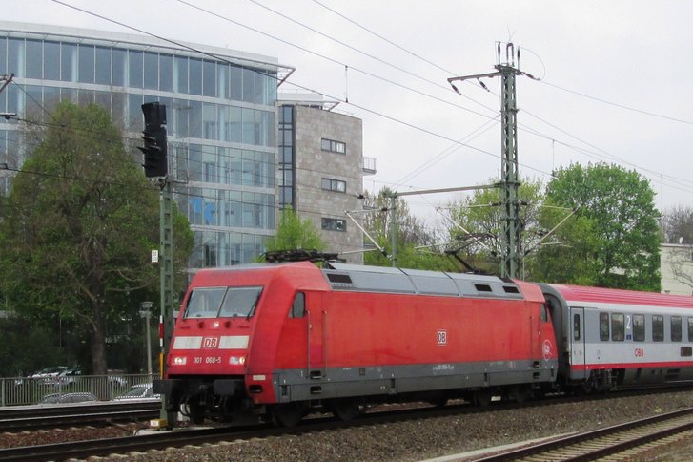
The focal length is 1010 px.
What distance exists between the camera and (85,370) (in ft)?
189

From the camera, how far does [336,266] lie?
2021cm

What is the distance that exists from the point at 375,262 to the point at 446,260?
10.6 metres

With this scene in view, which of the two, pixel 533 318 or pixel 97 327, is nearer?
pixel 533 318

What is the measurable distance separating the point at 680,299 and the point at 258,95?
133 feet

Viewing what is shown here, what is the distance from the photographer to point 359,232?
74.5 m

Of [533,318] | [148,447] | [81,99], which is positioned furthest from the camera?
[81,99]

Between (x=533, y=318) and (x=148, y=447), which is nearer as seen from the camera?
(x=148, y=447)

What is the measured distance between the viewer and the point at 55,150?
161ft

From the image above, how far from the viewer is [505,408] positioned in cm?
2433

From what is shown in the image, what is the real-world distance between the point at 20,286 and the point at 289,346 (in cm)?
3389

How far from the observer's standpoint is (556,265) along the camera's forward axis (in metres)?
60.8

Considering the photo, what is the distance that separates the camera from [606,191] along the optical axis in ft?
222

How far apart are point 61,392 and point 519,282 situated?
65.5 feet

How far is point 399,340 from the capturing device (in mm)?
21150

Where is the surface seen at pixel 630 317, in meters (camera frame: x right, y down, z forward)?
(8.76, 2.66, 30.64)

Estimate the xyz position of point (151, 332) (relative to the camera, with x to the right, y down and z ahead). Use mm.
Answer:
(-10733, 5608, 56484)

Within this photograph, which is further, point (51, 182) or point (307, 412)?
point (51, 182)

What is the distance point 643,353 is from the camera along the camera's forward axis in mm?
31340

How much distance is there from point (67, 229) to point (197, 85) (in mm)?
20389

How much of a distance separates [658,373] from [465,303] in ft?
38.8

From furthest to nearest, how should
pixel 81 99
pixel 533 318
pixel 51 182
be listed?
1. pixel 81 99
2. pixel 51 182
3. pixel 533 318

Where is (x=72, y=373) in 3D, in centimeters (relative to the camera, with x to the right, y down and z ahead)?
(-1493, 782, 5634)
